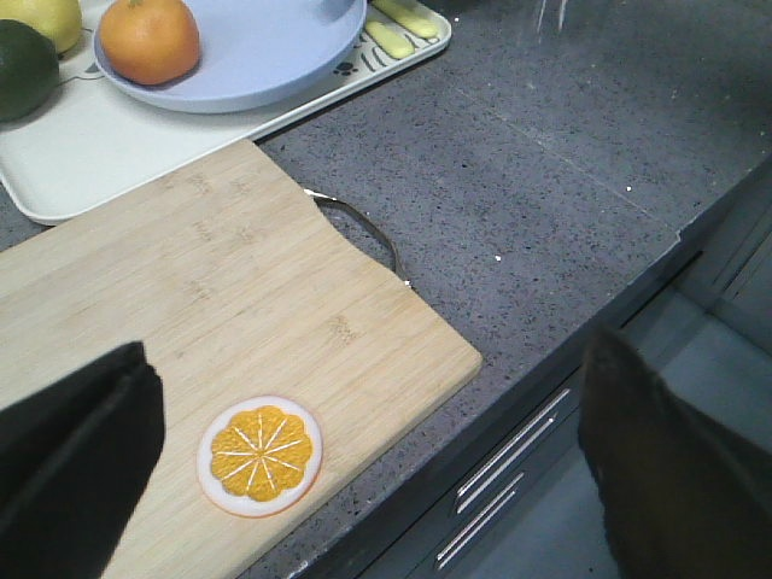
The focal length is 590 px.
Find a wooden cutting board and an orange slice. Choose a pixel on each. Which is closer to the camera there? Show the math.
Wooden cutting board: pixel (215, 265), depth ≈ 35.6 cm
Orange slice: pixel (261, 449), depth ≈ 28.2 cm
Depths: 28.2 < 35.6
Closer to the camera: orange slice
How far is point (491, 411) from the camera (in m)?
0.33
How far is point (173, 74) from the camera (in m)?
0.47
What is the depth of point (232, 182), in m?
0.40
